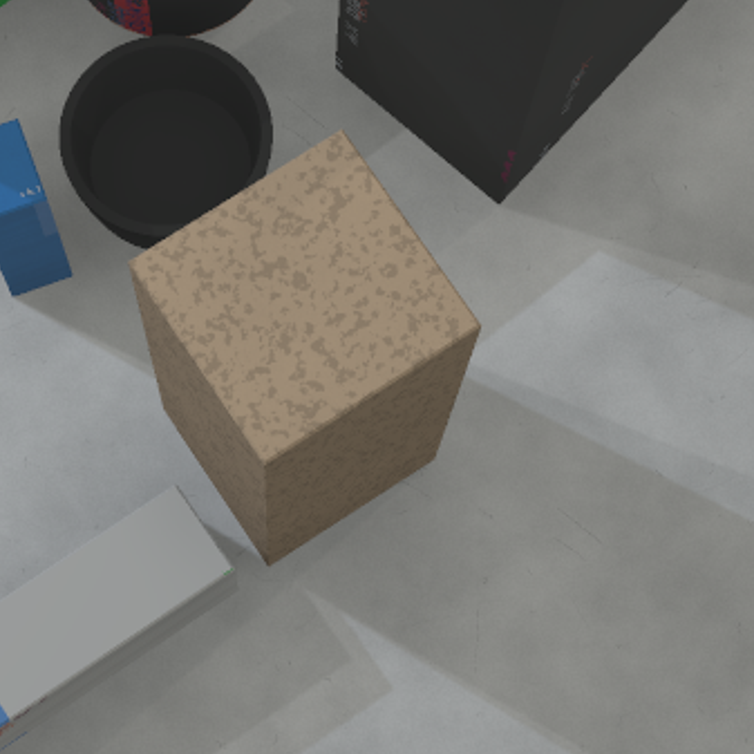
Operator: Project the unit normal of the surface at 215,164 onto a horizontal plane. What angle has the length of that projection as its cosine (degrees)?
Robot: 90°.
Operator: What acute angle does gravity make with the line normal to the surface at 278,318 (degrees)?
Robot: 0°.
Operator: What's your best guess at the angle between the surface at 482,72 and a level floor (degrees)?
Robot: 90°.
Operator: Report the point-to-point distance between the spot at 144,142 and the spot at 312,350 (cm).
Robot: 20.6 cm.
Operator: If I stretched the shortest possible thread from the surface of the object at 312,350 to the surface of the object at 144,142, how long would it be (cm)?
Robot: 3.7 cm.
